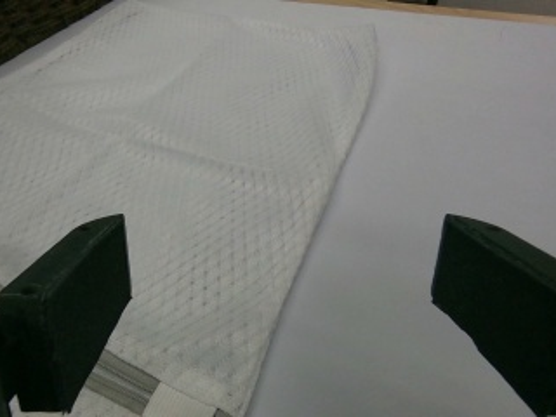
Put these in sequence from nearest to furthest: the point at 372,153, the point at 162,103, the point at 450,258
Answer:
the point at 450,258 < the point at 372,153 < the point at 162,103

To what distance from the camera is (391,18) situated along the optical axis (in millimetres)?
358

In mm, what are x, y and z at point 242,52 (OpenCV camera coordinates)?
(-30, -130, 315)

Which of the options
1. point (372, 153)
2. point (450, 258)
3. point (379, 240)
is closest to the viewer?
point (450, 258)

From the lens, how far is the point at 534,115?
0.254 m

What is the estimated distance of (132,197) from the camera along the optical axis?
0.669ft

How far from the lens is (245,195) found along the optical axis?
20.6cm

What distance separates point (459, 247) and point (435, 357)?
0.250 feet

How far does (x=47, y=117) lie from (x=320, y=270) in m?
0.218

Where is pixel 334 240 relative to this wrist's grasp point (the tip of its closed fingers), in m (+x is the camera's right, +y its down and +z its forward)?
(0.027, 0.009, 0.074)

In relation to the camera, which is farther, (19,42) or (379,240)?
(19,42)

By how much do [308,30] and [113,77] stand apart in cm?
17.4

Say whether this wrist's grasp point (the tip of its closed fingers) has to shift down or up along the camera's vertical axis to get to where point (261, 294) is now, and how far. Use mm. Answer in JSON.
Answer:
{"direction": "down", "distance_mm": 31}

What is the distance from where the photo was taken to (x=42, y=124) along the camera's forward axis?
0.247 m

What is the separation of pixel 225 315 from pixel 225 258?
0.030 meters

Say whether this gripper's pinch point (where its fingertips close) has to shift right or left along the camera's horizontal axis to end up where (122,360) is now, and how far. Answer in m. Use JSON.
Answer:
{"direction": "left", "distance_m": 0.061}

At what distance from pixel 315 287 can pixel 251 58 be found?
8.43 inches

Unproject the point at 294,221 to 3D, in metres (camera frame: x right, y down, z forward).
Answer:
(0.008, 0.007, 0.194)

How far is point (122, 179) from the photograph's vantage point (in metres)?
0.213

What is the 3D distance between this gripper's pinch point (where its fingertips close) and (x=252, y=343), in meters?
0.062

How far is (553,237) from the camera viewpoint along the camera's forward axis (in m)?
0.188

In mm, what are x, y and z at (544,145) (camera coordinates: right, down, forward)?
(157, -38, 235)

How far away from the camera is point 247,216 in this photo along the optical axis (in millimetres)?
196

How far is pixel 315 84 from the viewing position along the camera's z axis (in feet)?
0.919

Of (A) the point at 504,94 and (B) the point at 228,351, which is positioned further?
(A) the point at 504,94

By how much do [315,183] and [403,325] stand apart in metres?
0.087

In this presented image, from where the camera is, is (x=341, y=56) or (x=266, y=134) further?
(x=341, y=56)
